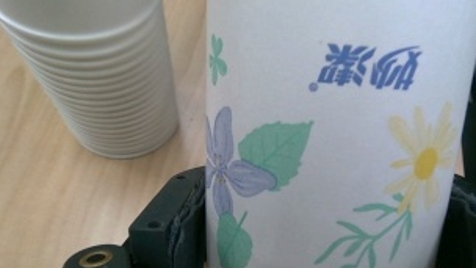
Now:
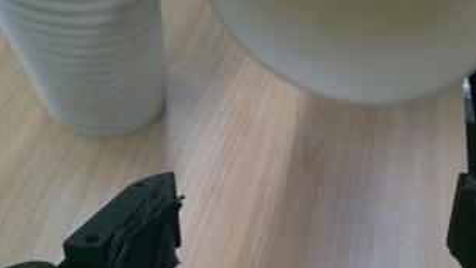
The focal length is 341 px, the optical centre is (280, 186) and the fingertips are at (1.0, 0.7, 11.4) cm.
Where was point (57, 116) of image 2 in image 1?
[87, 146]
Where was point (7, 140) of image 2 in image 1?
[48, 171]
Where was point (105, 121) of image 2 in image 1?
[128, 146]
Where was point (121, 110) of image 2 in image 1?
[142, 135]
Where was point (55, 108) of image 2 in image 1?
[86, 140]
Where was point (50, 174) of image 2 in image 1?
[89, 197]
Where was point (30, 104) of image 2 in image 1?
[62, 136]
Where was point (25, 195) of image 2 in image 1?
[71, 217]
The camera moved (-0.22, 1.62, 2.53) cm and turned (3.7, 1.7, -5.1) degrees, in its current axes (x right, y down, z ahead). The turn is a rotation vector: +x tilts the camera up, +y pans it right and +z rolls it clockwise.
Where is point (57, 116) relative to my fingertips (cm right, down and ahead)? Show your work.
In image 1: (87, 146)
Lens distortion: small
Corrected for the turn = (87, 146) rotated by (-3.7, -1.7, 5.1) degrees = (78, 150)
Disparity in y = 150 − 116 = 34 px
Pixels from centre = 150 − 186 = -36 px
Depth = (focal length × move down − pixels from centre × move ahead) ÷ disparity = (341 × 1.62 − (-36) × 2.53) ÷ 34 = (552.42 − (-91.08)) ÷ 34 = 643.5 ÷ 34 = 18.9 cm
Right of the camera = (x − centre x) × depth ÷ focal length = (57 − 280) × 18.9 ÷ 341 = -12.4 cm
Down from the camera = (y − centre y) × depth ÷ focal length = (116 − 186) × 18.9 ÷ 341 = -3.9 cm
From the fingertips = (right, down, depth) − fingertips = (-12.4, -3.9, 18.9) − (1.0, 0.7, 11.4) = (-13.4, -4.6, 7.5) cm
Would closing now pinch that exact spot? no
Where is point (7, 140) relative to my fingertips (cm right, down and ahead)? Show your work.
In image 1: (48, 171)
Lens distortion: small
Corrected for the turn = (48, 171) rotated by (-3.7, -1.7, 5.1) degrees = (35, 172)
Disparity in y = 172 − 140 = 32 px
Pixels from centre = 172 − 186 = -14 px
Depth = (focal length × move down − pixels from centre × move ahead) ÷ disparity = (341 × 1.62 − (-14) × 2.53) ÷ 32 = (552.42 − (-35.42)) ÷ 32 = 587.84 ÷ 32 = 18.4 cm
Right of the camera ≈ -14.9 cm
Down from the camera ≈ -2.5 cm
From the fingertips = (right, down, depth) − fingertips = (-14.9, -2.5, 18.4) − (1.0, 0.7, 11.4) = (-15.9, -3.2, 7.0) cm
Would closing now pinch that exact spot? no
